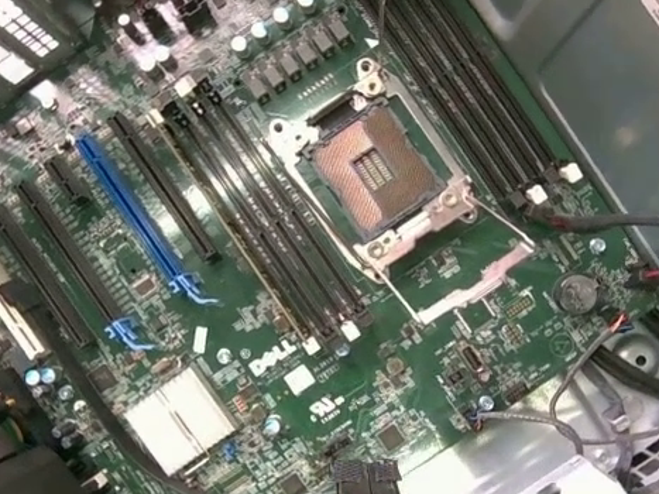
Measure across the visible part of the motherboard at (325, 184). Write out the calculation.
True span: about 30.3 cm
Edge pixels: (34, 397), (502, 55)
Span in pixels = sqrt((502 - 34)^2 + (397 - 55)^2) = 580 px
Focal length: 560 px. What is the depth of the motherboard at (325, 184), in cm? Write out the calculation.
Distance from the camera = focal length * true span / span in pixels = 560 * 30.3 / 580 = 29.3 cm
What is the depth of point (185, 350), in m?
0.297
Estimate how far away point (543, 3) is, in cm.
24.0
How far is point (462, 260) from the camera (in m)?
0.293
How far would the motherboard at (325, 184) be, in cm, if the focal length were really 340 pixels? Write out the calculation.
Distance from the camera = focal length * true span / span in pixels = 340 * 30.3 / 580 = 17.8 cm
